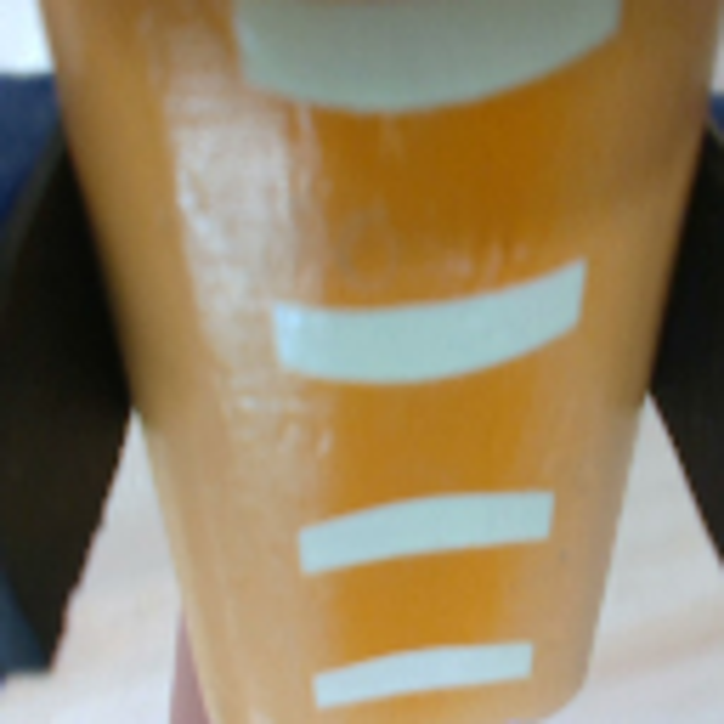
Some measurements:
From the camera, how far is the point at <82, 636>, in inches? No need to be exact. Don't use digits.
eleven inches

